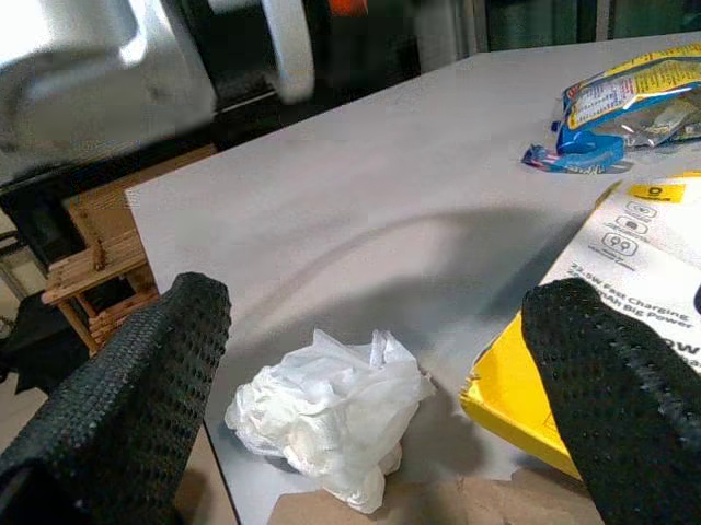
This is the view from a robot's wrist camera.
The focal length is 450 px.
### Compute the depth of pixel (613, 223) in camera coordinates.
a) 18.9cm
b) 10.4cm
a

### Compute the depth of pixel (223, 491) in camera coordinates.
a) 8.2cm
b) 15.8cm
b

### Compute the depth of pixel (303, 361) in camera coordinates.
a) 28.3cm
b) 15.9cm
b

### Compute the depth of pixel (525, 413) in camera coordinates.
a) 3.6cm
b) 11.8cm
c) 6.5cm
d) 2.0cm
b

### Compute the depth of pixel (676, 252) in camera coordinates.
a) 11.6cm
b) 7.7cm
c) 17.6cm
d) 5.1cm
c

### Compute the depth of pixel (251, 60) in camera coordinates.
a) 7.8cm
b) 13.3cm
b

